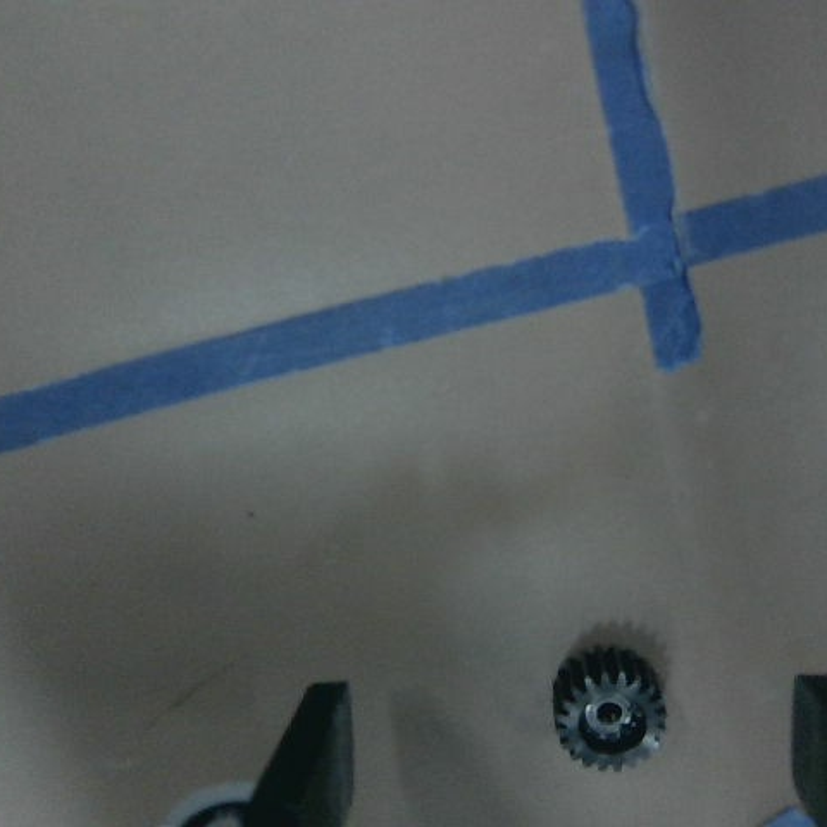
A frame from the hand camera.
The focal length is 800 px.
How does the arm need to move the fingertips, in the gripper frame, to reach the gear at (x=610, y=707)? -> 9 mm to the right / 1 mm down / 0 mm forward
